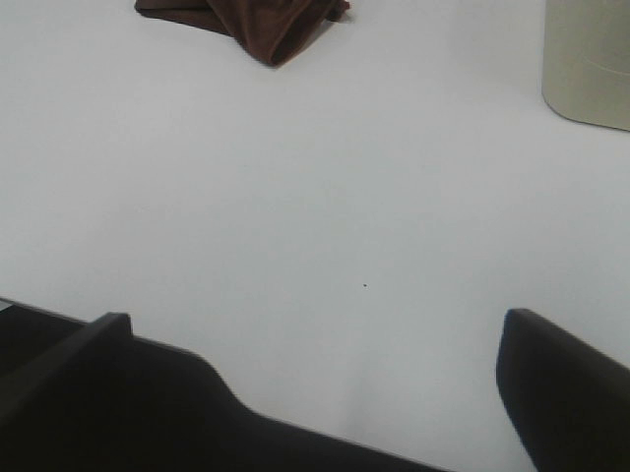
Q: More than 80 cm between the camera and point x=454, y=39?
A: No.
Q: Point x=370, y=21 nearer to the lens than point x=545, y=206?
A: No.
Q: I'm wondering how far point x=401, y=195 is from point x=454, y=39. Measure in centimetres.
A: 17.7 cm.
